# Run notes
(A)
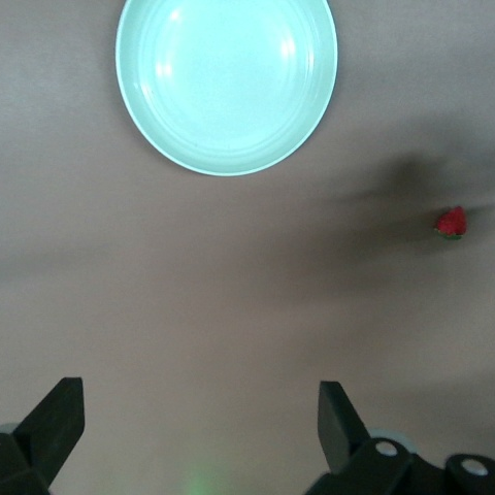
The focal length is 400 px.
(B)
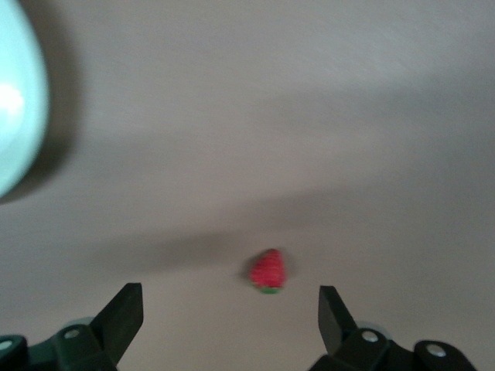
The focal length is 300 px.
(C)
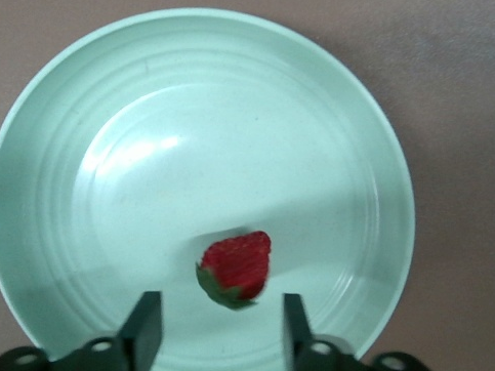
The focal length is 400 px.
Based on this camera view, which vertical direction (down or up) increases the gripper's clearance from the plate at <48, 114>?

down

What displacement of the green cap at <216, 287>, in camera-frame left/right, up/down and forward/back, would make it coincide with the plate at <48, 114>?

left by 3.1 in / up by 3.0 in / forward by 0.5 in

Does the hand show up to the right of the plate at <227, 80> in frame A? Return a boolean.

false

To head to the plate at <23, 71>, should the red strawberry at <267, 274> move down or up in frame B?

up

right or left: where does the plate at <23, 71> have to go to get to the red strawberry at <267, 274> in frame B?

right

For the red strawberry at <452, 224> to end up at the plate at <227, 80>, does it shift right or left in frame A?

left

